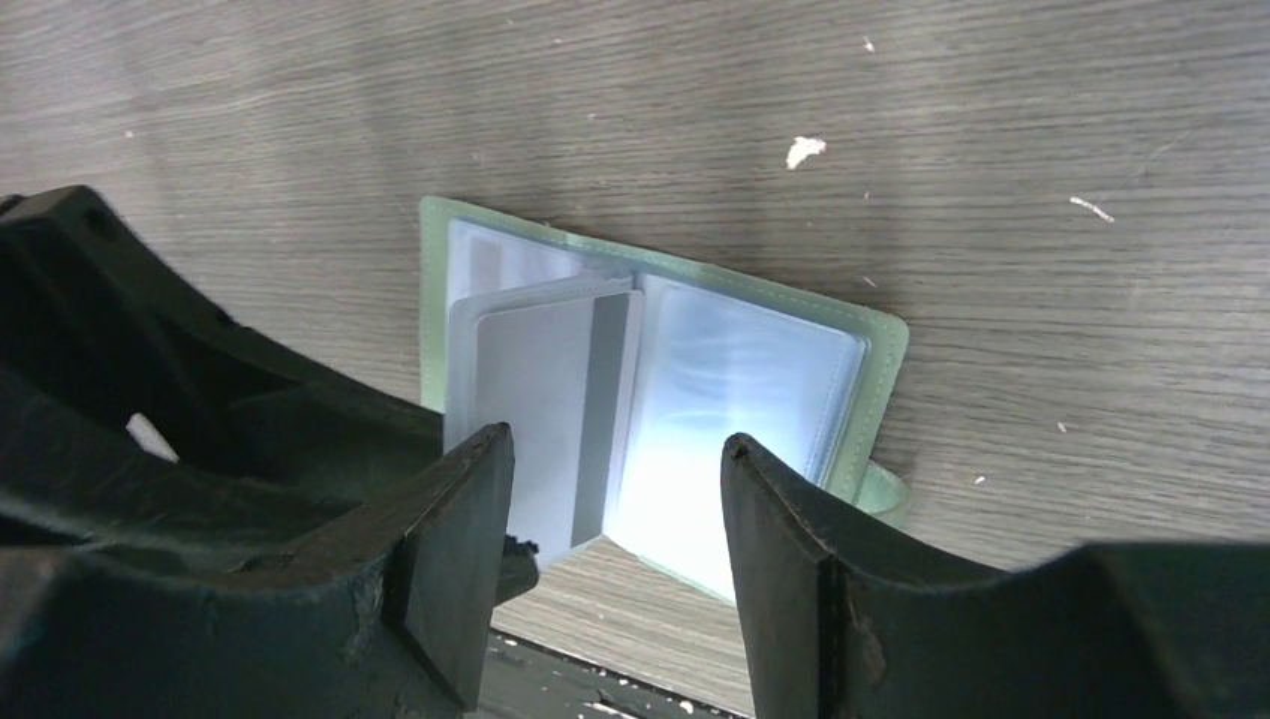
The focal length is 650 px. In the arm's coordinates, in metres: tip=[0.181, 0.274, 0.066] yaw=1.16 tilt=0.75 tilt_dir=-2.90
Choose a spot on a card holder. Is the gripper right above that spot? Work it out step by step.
Card holder: pixel (721, 352)
Where the gripper would land: (707, 380)
Offset right in the image ≈ 0.005 m
Offset up in the image ≈ 0.010 m
Image right, in the arm's axes = (cos(yaw), sin(yaw)) = (cos(1.16), sin(1.16)) = (0.399, 0.917)
Image up, in the arm's axes = (-sin(yaw), cos(yaw)) = (-0.917, 0.399)
Move = offset right · image right + offset up · image up = 0.005 · (0.399, 0.917) + 0.010 · (-0.917, 0.399) = (-0.007, 0.009) m
Goal = tip + move = (0.181, 0.274) + (-0.007, 0.009) = (0.174, 0.283) m
Length of the move = √((-0.007)² + 0.009²) = 0.011 m
Lined up (within 0.02 m)? 0.011 < 0.02, so yes
